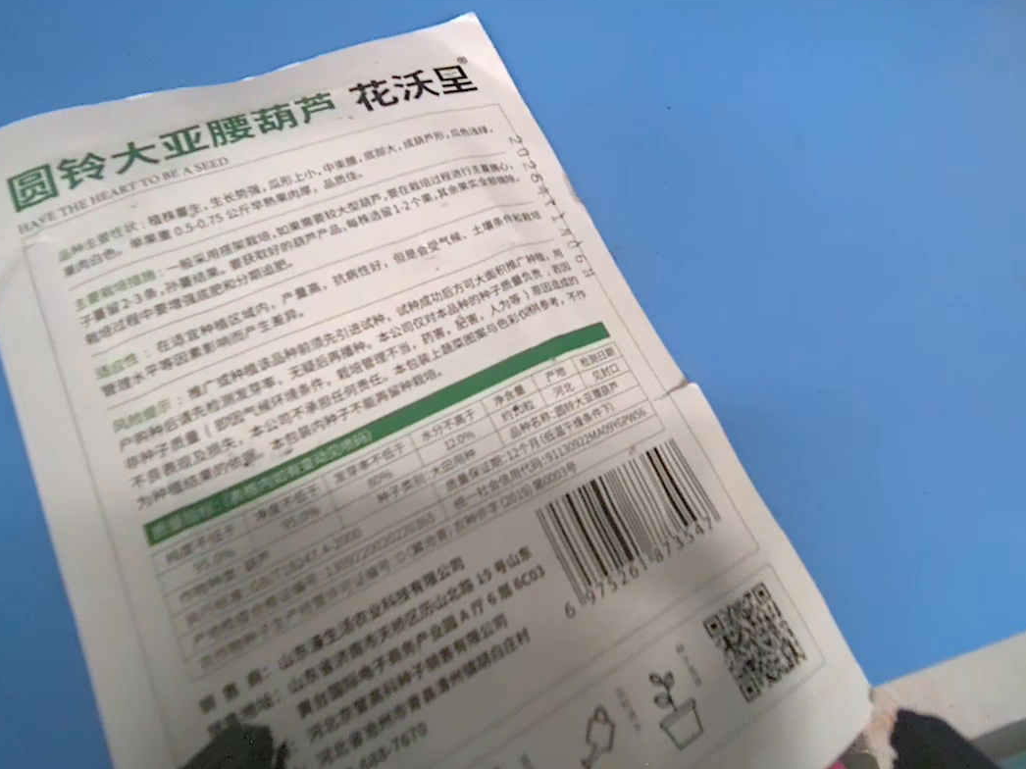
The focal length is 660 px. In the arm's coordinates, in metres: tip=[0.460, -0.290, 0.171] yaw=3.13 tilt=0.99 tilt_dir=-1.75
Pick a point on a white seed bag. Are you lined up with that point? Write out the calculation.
White seed bag: at (374, 389)
Going straight down, the gripper lands at: (566, 731)
Error right in the picture ≈ -0.036 m
Error up in the picture ≈ 0.052 m
Picture right, in the arm's axes = (cos(yaw), sin(yaw)) = (cos(3.13), sin(3.13)) = (-1.000, 0.012)
Picture up, in the arm's axes = (-sin(yaw), cos(yaw)) = (-0.012, -1.000)
Move = error right · picture right + error up · picture up = -0.036 · (-1.000, 0.012) + 0.052 · (-0.012, -1.000) = (0.035, -0.052) m
Goal = tip + move = (0.460, -0.290) + (0.035, -0.052) = (0.495, -0.342) m
Length of the move = √(0.035² + (-0.052)²) = 0.063 m
Lined up (within 0.02 m)? 0.063 ≥ 0.02, so no
